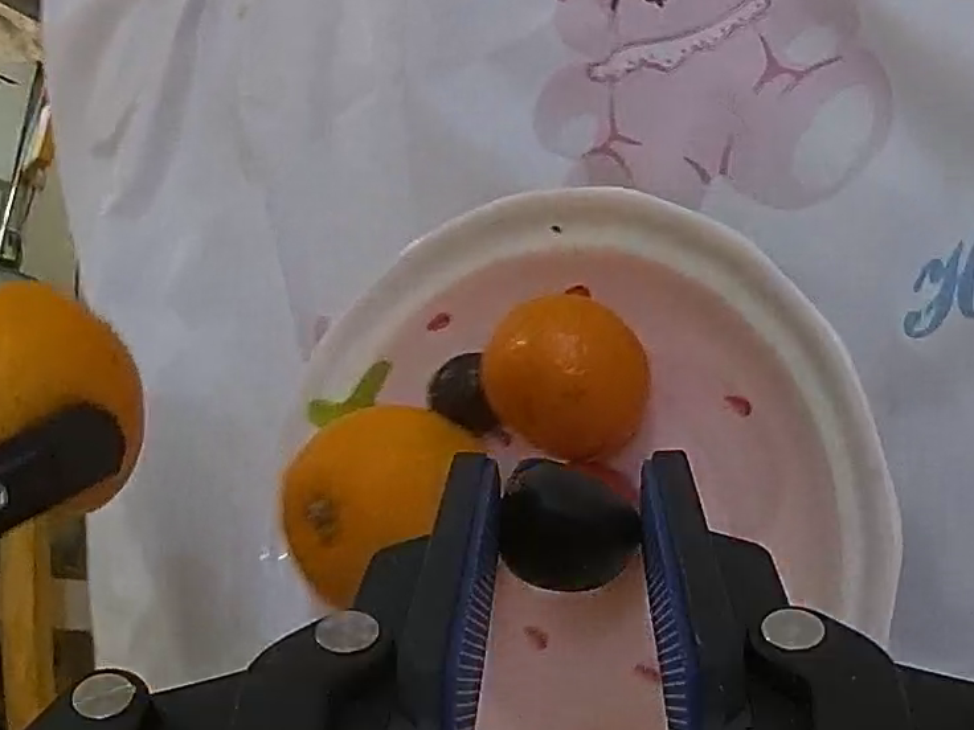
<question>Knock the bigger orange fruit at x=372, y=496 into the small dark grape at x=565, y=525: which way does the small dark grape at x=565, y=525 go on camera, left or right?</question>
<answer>right</answer>
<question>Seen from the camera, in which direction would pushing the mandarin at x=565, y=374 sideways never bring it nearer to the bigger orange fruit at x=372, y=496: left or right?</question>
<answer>right</answer>
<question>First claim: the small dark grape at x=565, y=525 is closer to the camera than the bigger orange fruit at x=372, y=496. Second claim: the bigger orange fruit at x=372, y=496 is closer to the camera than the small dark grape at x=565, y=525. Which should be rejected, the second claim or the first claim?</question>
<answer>the second claim</answer>
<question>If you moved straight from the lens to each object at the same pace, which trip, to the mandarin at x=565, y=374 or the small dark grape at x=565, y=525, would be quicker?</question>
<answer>the small dark grape</answer>
